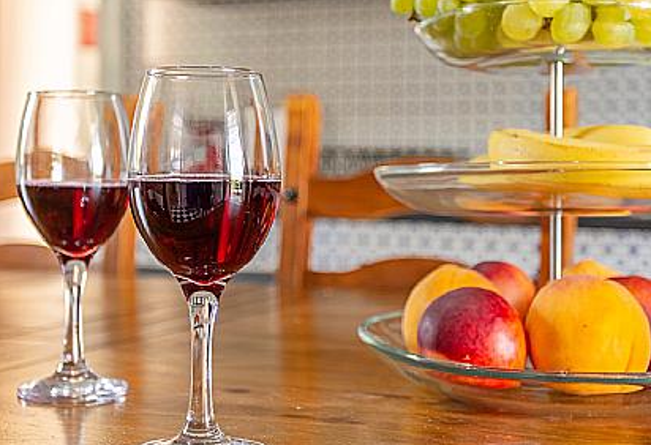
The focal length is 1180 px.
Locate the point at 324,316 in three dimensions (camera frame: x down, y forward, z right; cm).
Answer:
(10, 120, 0)

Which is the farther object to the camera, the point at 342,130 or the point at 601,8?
the point at 342,130

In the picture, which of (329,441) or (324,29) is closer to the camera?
(329,441)

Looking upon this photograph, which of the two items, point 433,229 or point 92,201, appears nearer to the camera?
point 92,201

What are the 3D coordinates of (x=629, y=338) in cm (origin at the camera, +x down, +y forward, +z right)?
(7, 71, 18)

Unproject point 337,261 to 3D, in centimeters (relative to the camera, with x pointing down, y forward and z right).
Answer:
(11, 328, 3)

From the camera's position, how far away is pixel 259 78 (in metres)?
0.58

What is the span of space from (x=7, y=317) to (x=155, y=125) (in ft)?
2.20

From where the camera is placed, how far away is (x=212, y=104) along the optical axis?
57 cm

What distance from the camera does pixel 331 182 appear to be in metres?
1.63

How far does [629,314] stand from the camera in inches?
27.9

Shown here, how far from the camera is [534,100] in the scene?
10.1 feet

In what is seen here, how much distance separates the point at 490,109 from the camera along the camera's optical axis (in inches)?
124

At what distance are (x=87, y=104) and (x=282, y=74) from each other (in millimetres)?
2618

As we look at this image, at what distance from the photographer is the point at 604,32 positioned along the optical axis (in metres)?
0.87

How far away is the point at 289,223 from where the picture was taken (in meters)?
1.65

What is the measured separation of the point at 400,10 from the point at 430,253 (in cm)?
211

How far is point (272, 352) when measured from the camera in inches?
38.3

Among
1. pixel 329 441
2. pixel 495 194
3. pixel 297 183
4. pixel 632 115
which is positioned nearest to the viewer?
pixel 329 441

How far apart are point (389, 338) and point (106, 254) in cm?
93

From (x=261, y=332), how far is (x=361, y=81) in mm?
2282

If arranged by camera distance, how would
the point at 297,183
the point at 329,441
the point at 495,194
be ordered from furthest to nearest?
the point at 297,183, the point at 495,194, the point at 329,441

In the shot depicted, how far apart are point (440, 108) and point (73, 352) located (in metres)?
2.48
